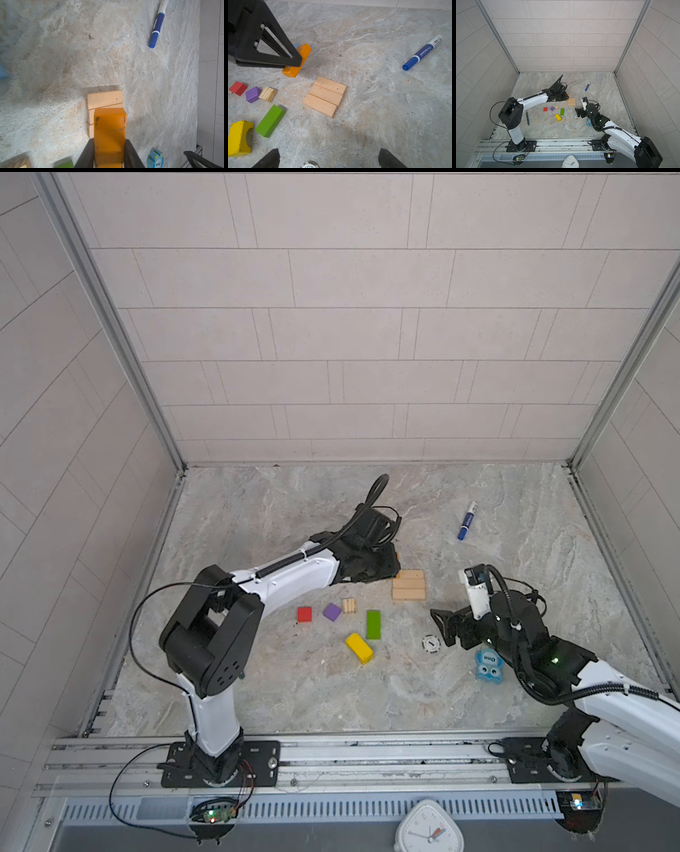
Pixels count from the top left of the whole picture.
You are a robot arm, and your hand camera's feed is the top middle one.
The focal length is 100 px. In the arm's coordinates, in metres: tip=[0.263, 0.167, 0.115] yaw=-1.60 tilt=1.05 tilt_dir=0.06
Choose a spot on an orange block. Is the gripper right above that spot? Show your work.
Orange block: pixel (304, 53)
Where the gripper would land: (336, 161)
Gap right in the image ~ -0.038 m
Gap up in the image ~ 0.144 m
Image right, in the arm's axes = (cos(yaw), sin(yaw)) = (cos(-1.60), sin(-1.60)) = (-0.029, -1.000)
Image up, in the arm's axes = (-sin(yaw), cos(yaw)) = (1.000, -0.029)
Move = gap right * image right + gap up * image up = -0.038 * (-0.029, -1.000) + 0.144 * (1.000, -0.029) = (0.145, 0.034) m
Target = tip + move = (0.263, 0.167) + (0.145, 0.034) = (0.408, 0.201) m
Distance to move = sqrt(0.145**2 + 0.034**2) = 0.149 m
Lined up (within 0.02 m)? 0.149 >= 0.02, so no
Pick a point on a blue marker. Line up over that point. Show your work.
Blue marker: pixel (421, 53)
Where the gripper would land: (336, 161)
Gap right in the image ~ 0.208 m
Gap up in the image ~ 0.197 m
Image right, in the arm's axes = (cos(yaw), sin(yaw)) = (cos(-1.60), sin(-1.60)) = (-0.029, -1.000)
Image up, in the arm's axes = (-sin(yaw), cos(yaw)) = (1.000, -0.029)
Move = gap right * image right + gap up * image up = 0.208 * (-0.029, -1.000) + 0.197 * (1.000, -0.029) = (0.191, -0.214) m
Target = tip + move = (0.263, 0.167) + (0.191, -0.214) = (0.454, -0.047) m
Distance to move = sqrt(0.191**2 + (-0.214)**2) = 0.287 m
Lined up before moving (within 0.02 m)? 0.287 >= 0.02, so no
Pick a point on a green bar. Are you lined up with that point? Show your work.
Green bar: pixel (269, 121)
Where the gripper would land: (336, 161)
Gap right in the image ~ -0.135 m
Gap up in the image ~ 0.069 m
Image right, in the arm's axes = (cos(yaw), sin(yaw)) = (cos(-1.60), sin(-1.60)) = (-0.029, -1.000)
Image up, in the arm's axes = (-sin(yaw), cos(yaw)) = (1.000, -0.029)
Move = gap right * image right + gap up * image up = -0.135 * (-0.029, -1.000) + 0.069 * (1.000, -0.029) = (0.073, 0.133) m
Target = tip + move = (0.263, 0.167) + (0.073, 0.133) = (0.336, 0.300) m
Distance to move = sqrt(0.073**2 + 0.133**2) = 0.152 m
Lined up (within 0.02 m)? 0.152 >= 0.02, so no
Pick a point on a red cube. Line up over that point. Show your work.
Red cube: pixel (238, 87)
Where the gripper would land: (336, 161)
Gap right in the image ~ -0.255 m
Gap up in the image ~ 0.162 m
Image right, in the arm's axes = (cos(yaw), sin(yaw)) = (cos(-1.60), sin(-1.60)) = (-0.029, -1.000)
Image up, in the arm's axes = (-sin(yaw), cos(yaw)) = (1.000, -0.029)
Move = gap right * image right + gap up * image up = -0.255 * (-0.029, -1.000) + 0.162 * (1.000, -0.029) = (0.169, 0.250) m
Target = tip + move = (0.263, 0.167) + (0.169, 0.250) = (0.432, 0.417) m
Distance to move = sqrt(0.169**2 + 0.250**2) = 0.302 m
Lined up before moving (within 0.02 m)? 0.302 >= 0.02, so no
